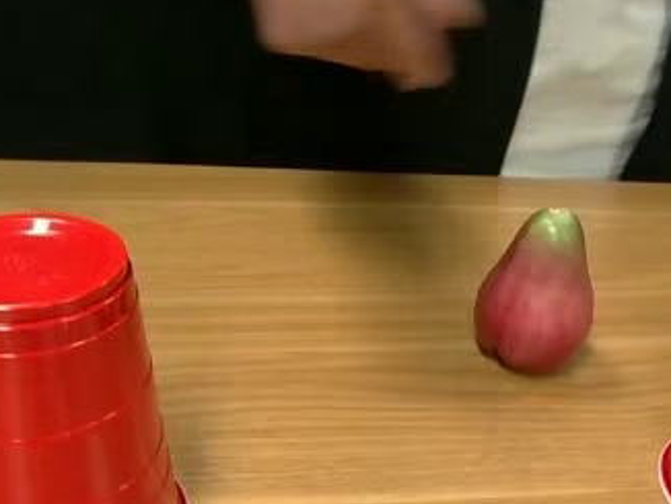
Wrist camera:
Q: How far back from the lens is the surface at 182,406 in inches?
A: 14.0 in
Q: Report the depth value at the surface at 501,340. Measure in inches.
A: 15.5 in
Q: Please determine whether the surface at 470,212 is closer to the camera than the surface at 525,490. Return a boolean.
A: false
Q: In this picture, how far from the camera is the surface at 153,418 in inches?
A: 10.6 in
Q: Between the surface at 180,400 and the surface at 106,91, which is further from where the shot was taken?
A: the surface at 106,91
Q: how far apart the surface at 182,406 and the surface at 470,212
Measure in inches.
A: 11.5 in
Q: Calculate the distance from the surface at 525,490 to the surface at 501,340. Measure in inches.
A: 3.4 in
